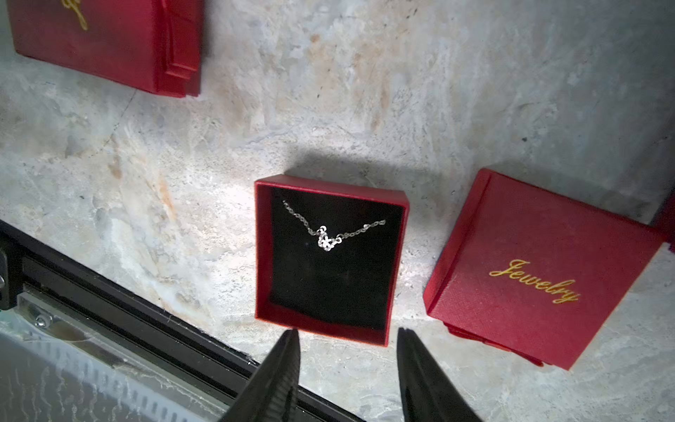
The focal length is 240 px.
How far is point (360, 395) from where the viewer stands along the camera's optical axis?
0.191m

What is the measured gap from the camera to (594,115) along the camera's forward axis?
12.0cm

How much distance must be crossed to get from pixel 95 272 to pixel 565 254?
341 mm

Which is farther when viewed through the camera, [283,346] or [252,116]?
[252,116]

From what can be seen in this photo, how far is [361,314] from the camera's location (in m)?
0.159

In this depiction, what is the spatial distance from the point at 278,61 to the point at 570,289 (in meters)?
0.196

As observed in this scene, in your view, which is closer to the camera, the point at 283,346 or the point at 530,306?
the point at 283,346

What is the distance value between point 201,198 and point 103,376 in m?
0.221

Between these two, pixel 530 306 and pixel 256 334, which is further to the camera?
pixel 256 334

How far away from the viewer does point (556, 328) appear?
129mm

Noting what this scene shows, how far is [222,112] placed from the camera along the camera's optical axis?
150 mm

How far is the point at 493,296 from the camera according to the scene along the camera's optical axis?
130 mm

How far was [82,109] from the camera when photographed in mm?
166

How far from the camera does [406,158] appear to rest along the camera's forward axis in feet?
0.458

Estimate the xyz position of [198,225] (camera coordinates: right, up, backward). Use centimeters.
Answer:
(-10.7, -1.2, -17.5)

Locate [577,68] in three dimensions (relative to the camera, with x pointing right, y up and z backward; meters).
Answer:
(0.115, 0.064, -0.116)

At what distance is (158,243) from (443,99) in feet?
0.730

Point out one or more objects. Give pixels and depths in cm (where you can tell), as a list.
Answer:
- marble table (474,91): 12.5 cm
- open jewelry box (261,256): 14.9 cm
- lid (540,269): 12.3 cm
- necklace (326,238)
